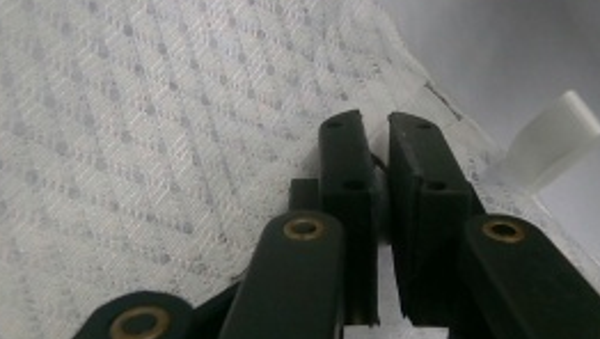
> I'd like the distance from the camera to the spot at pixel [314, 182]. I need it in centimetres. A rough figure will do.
10 cm
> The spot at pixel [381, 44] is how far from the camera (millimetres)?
127 mm
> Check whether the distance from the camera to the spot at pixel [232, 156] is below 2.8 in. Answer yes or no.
no
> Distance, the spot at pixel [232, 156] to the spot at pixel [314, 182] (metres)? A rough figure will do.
0.02 m
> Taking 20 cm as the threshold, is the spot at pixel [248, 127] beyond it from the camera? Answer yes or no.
no
